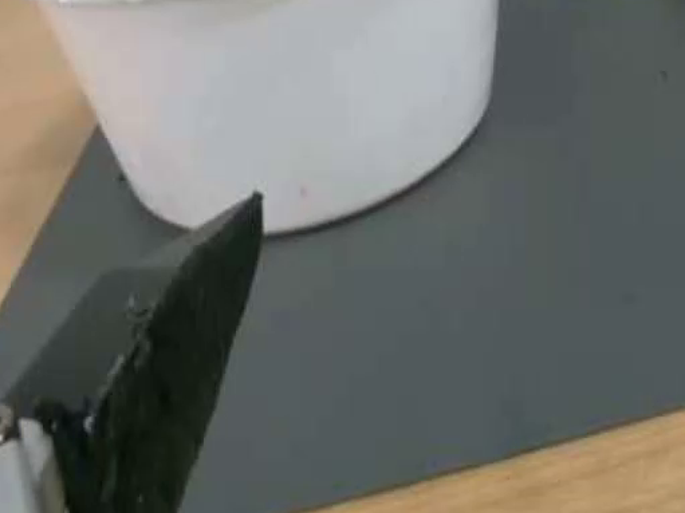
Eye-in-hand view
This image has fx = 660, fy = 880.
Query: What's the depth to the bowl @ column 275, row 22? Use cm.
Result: approximately 22.2 cm
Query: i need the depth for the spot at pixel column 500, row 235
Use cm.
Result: approximately 24.4 cm
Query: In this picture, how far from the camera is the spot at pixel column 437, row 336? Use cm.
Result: approximately 21.5 cm
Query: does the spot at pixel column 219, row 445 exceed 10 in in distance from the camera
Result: nope
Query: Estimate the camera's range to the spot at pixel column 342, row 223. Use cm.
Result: approximately 27.2 cm
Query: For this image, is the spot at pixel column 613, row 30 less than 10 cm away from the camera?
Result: nope
